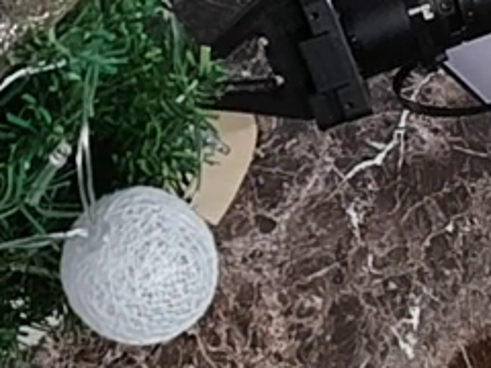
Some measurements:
A grasp on the white yarn ball near 140,274 requires a jaw opening of about 4.8 cm.
The white yarn ball near 140,274 sits 20.0 cm from the camera.
